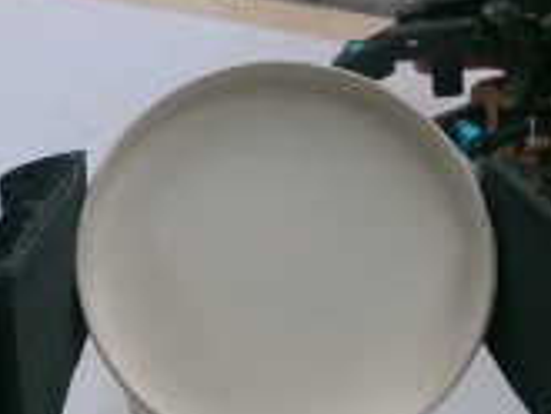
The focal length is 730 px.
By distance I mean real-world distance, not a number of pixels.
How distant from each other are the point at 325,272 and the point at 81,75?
18.20 inches

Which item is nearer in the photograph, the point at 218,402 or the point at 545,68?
the point at 218,402

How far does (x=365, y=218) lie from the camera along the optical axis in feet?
0.290

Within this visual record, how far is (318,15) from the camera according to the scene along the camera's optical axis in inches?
26.51

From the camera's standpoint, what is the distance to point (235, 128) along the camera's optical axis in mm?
90

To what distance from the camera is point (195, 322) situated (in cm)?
8.4

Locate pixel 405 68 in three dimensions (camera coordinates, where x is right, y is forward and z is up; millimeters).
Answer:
(100, 572, 108)

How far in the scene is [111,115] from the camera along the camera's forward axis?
0.472 m

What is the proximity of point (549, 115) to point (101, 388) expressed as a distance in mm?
239

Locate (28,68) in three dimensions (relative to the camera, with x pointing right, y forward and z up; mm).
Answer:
(-179, 511, 100)

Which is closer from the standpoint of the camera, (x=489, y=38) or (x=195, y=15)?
(x=489, y=38)

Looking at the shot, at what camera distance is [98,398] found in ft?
0.958

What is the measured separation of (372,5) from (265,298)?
7.725ft

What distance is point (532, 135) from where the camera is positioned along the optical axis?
0.357 m

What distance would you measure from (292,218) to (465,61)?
0.361 m

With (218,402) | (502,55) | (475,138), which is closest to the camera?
(218,402)

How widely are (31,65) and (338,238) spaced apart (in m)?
0.481

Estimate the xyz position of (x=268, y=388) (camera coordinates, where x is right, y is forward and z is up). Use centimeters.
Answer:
(-0.1, 8.2, -2.1)

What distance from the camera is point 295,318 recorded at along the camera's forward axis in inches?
3.34

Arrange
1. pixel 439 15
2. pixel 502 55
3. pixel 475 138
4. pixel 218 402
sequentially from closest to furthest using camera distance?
pixel 218 402 < pixel 475 138 < pixel 502 55 < pixel 439 15

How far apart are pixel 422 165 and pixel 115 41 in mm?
509

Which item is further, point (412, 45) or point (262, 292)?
point (412, 45)

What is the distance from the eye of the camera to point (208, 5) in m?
0.678
